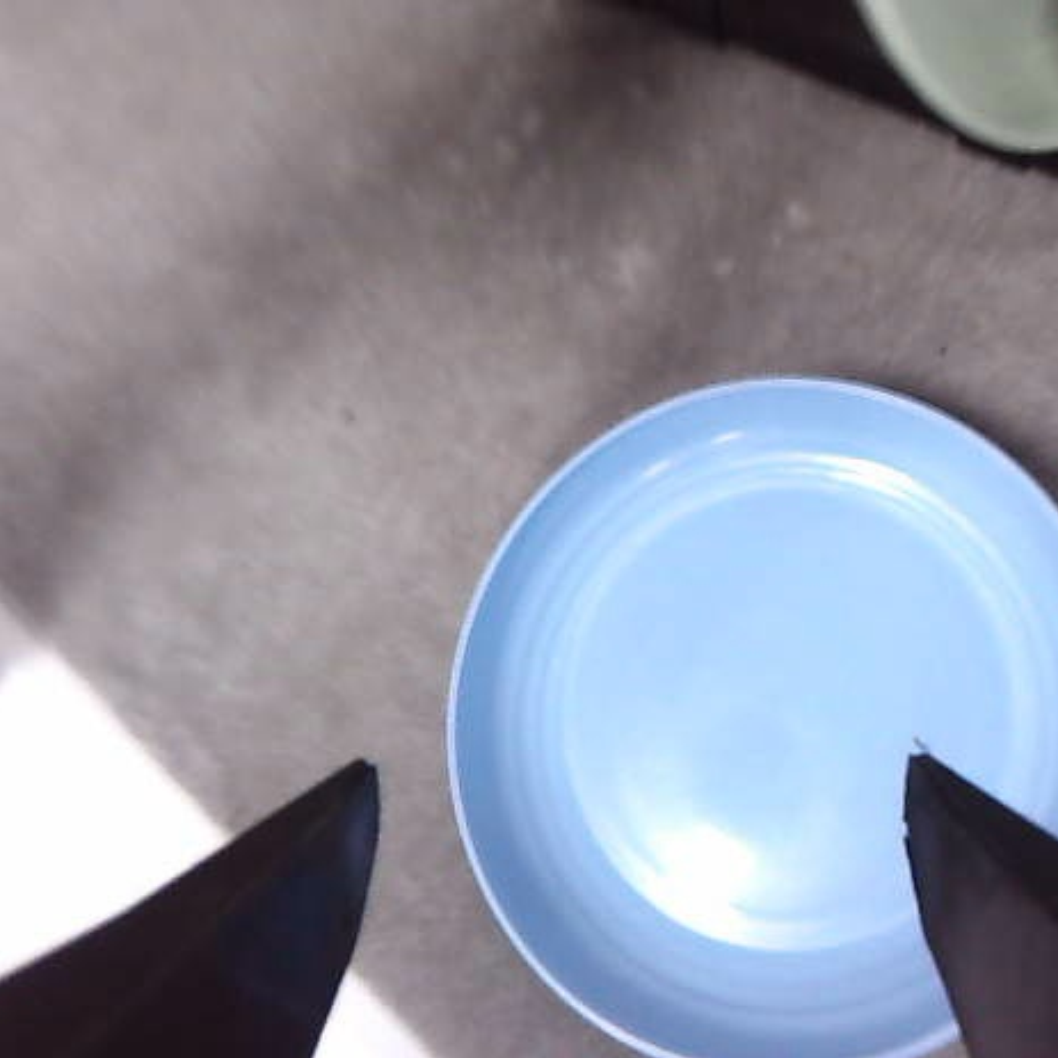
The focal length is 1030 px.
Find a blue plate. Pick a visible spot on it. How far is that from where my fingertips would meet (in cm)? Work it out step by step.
Where the fingertips would meet: at (645, 792), depth ≈ 12.3 cm
Blue plate: at (791, 720), depth ≈ 30.9 cm
Ahead = object depth − fingertip depth = 30.9 − 12.3 = 18.6 cm
Right of the fingertips ≈ 4.5 cm
Down from the fingertips ≈ 2.3 cm
Distance = √(ahead² + right² + down²) = √(18.6² + 4.5² + 2.3²) = 19.3 cm
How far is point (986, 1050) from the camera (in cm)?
10.0
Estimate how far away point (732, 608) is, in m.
0.32
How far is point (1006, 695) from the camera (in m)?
0.29
